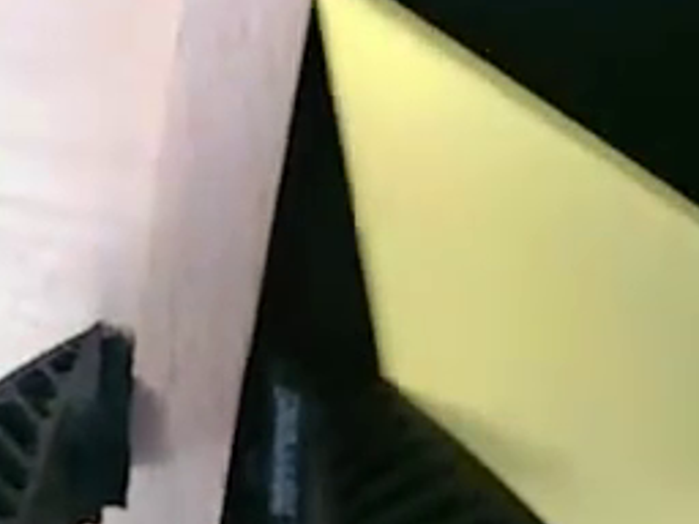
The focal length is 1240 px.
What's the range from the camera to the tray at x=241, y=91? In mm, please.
It's about 114 millimeters away.
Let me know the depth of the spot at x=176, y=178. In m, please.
Depth: 0.118 meters.
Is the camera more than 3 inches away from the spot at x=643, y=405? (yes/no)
Yes
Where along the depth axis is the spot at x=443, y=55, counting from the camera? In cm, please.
Estimated at 10.8 centimeters.
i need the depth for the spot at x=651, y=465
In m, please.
Looks like 0.127 meters.
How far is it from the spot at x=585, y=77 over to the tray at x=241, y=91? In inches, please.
Roughly 1.2 inches in a straight line.
